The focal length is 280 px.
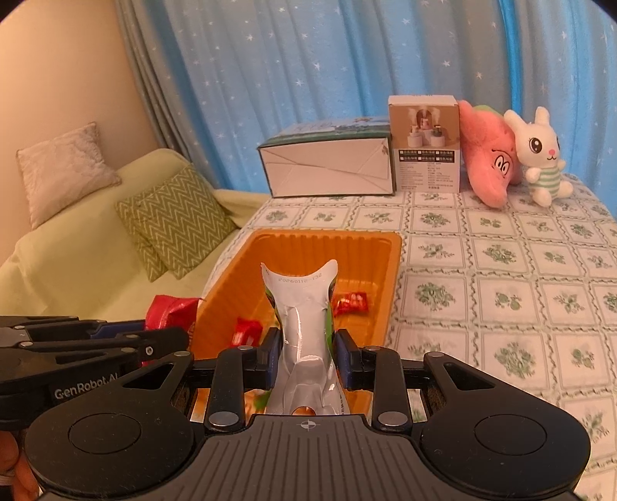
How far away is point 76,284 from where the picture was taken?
0.919 meters

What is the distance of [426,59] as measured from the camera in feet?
1.902

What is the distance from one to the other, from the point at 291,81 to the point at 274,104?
0.133 metres

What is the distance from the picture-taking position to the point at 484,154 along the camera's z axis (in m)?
0.450

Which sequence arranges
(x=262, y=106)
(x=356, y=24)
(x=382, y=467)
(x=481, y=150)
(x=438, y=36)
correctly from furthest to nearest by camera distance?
(x=262, y=106), (x=356, y=24), (x=438, y=36), (x=481, y=150), (x=382, y=467)

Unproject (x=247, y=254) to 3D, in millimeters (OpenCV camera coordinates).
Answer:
(-84, -17, 399)

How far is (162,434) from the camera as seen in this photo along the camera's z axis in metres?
0.047

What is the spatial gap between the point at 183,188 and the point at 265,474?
1.259m

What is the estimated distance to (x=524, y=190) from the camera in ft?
1.557

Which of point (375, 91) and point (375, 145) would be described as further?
point (375, 91)

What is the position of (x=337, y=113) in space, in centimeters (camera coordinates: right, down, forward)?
(9.5, -48.4, 82.1)

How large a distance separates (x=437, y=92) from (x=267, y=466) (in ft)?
2.831

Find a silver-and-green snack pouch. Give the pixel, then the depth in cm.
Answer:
[303,320], 13.8 cm

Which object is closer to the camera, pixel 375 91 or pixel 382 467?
pixel 382 467

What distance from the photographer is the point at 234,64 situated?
89.8cm

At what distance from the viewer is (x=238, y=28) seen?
2.503 ft

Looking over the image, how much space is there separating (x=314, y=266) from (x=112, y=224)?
3.427 ft

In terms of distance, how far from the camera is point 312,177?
586mm
